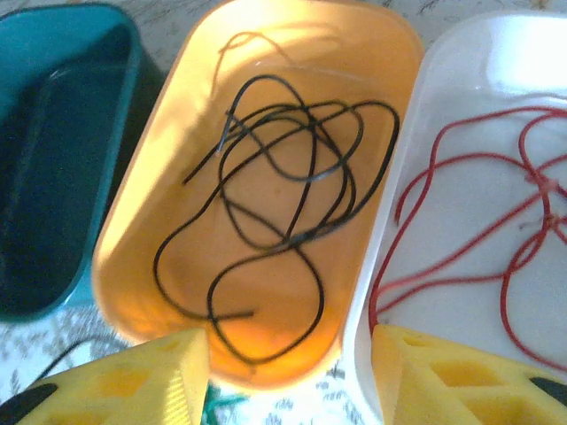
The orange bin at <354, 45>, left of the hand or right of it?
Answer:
right
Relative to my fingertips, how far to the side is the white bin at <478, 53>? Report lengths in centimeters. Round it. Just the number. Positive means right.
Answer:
+12
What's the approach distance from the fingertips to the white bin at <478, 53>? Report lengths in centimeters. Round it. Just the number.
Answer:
17
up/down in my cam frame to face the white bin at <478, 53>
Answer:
up
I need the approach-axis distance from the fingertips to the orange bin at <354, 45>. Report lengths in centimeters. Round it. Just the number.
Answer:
20
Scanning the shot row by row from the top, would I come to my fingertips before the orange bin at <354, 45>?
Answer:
no
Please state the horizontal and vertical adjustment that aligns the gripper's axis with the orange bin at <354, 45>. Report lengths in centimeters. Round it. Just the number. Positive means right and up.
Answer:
(+5, +8)
